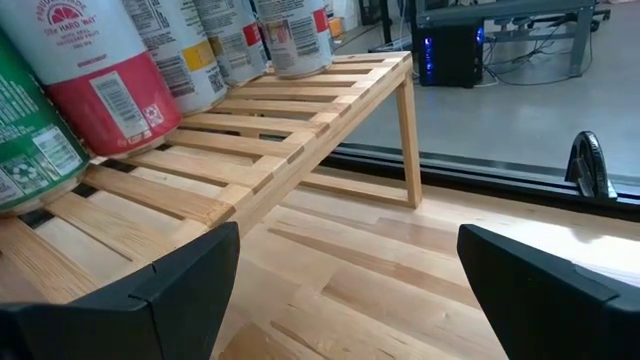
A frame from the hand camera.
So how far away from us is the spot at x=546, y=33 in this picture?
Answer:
Approx. 253.4 cm.
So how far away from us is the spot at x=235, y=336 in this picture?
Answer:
Approx. 28.4 cm.
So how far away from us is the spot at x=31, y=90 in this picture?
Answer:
Approx. 17.8 cm.
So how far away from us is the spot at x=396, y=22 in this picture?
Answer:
Approx. 405.6 cm.
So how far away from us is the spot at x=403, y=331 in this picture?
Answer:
Approx. 25.4 cm.
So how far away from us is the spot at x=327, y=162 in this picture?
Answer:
Approx. 47.8 cm.
